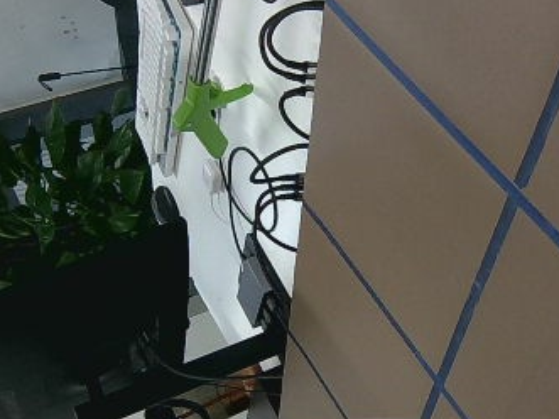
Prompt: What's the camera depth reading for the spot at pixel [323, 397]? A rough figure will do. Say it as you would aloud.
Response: Ninety-six centimetres.

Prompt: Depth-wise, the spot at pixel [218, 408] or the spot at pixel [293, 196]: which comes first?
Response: The spot at pixel [293, 196].

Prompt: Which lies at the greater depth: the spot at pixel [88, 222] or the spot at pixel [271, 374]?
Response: The spot at pixel [88, 222].

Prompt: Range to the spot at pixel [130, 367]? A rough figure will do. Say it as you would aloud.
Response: One hundred fifteen centimetres.

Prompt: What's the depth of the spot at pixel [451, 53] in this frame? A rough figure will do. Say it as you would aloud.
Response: Fifty centimetres.

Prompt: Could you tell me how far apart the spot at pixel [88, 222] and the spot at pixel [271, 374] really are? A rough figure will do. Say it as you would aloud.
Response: One hundred seventy-four centimetres.

